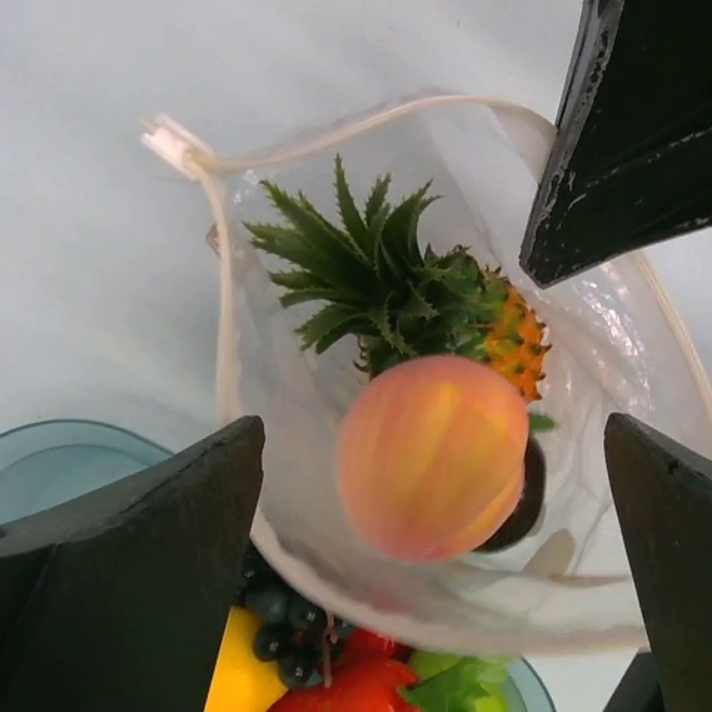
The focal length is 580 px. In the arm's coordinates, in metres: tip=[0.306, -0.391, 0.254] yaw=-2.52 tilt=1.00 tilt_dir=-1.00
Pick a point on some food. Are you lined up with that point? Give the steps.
Food: pixel (430, 438)
Spot straight below the gripper: (427, 418)
Offset right in the picture ~ 0.001 m
Offset up in the picture ~ -0.007 m
Picture right, in the arm's axes = (cos(yaw), sin(yaw)) = (cos(-2.52), sin(-2.52)) = (-0.813, -0.582)
Picture up, in the arm's axes = (-sin(yaw), cos(yaw)) = (0.582, -0.813)
Move = offset right * picture right + offset up * picture up = 0.001 * (-0.813, -0.582) + (-0.007) * (0.582, -0.813) = (-0.005, 0.005) m
Target = tip + move = (0.306, -0.391) + (-0.005, 0.005) = (0.301, -0.386) m
Length of the move = sqrt((-0.005)**2 + 0.005**2) = 0.007 m
Lined up (within 0.02 m)? 0.007 < 0.02, so yes
